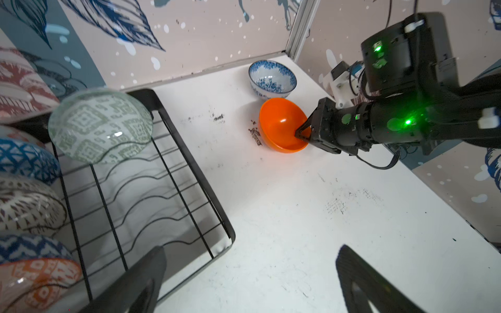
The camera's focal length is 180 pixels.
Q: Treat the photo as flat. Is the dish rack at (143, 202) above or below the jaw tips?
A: In the photo, the dish rack at (143, 202) is above the jaw tips.
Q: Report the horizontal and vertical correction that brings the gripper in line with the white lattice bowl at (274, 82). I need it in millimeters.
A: Just 67 mm right and 34 mm up.
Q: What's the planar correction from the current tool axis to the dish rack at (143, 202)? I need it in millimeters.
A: Shift 166 mm left and 102 mm down.
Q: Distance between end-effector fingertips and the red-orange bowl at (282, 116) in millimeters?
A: 328 mm, roughly.
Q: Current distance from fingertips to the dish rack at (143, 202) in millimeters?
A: Something like 246 mm.
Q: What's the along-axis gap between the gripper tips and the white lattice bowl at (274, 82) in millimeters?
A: Still 440 mm.
